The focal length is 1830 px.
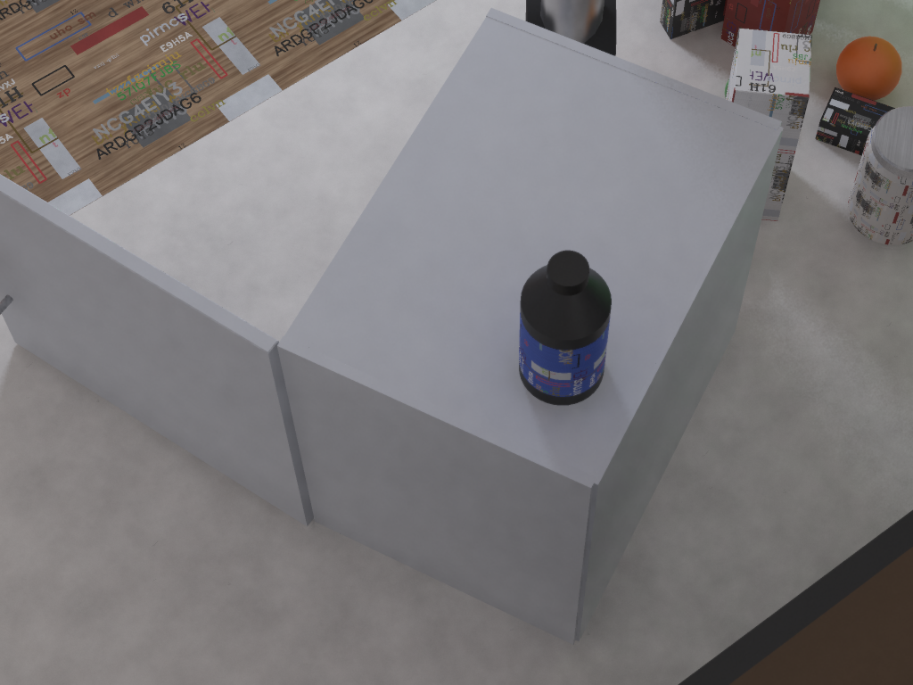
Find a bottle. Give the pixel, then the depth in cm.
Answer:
(563, 330), 132.0 cm

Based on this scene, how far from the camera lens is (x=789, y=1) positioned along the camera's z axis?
1892mm

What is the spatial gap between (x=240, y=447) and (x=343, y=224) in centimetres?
33.2

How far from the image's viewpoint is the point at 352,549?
1737 mm

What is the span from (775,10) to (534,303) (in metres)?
0.729

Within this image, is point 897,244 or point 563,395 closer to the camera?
point 563,395

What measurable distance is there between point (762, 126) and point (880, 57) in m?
0.448

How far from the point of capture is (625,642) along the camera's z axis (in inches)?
66.45

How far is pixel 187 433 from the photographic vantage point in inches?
68.53

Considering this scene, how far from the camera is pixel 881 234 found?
1.868 meters

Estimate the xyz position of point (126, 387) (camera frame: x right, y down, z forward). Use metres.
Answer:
(-0.314, 0.043, 1.741)

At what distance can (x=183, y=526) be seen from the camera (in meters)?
1.751

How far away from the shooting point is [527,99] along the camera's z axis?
1555mm

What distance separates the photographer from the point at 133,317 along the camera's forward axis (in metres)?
1.567

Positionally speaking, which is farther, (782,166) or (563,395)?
(782,166)

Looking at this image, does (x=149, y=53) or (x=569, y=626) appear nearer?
(x=569, y=626)

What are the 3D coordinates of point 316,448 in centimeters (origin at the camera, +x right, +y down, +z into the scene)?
(-12.1, 9.1, 158.7)

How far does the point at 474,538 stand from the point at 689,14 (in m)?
0.707
